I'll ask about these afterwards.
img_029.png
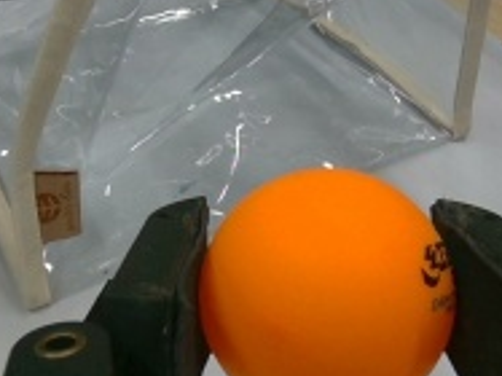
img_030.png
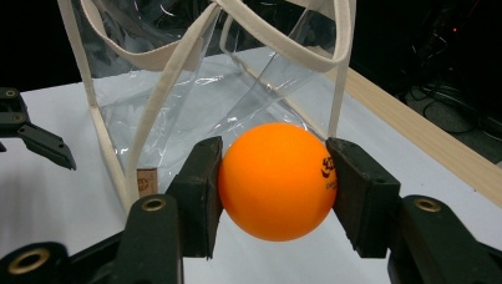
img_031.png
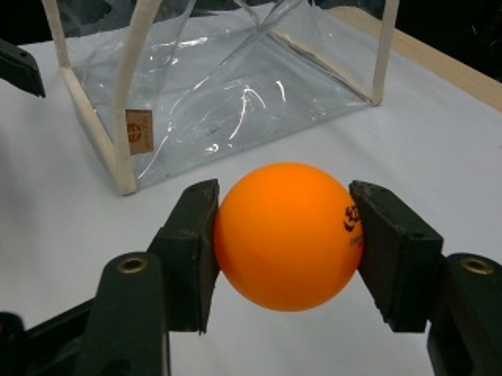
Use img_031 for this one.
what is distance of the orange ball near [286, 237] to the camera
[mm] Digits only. 67
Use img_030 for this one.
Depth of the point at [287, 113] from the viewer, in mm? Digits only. 387
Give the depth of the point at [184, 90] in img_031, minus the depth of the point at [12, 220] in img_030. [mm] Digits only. 89
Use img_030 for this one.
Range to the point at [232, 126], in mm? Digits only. 354
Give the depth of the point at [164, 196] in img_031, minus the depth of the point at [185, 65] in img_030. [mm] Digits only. 53
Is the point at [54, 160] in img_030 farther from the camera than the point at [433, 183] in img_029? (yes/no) No
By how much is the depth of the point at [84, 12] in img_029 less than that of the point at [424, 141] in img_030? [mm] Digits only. 195
